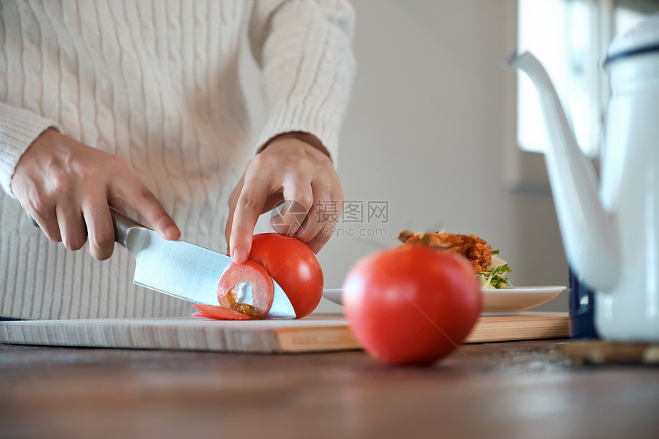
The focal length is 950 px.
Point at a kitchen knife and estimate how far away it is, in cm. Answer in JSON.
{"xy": [182, 267], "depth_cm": 87.7}
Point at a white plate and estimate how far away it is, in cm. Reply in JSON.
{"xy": [495, 299], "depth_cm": 86.8}
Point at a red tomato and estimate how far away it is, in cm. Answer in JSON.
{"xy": [411, 303], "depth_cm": 61.3}
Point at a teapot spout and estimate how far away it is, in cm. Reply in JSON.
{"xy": [574, 190], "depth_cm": 61.9}
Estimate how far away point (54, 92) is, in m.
1.011
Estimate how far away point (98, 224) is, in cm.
88.4
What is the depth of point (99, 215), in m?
0.886
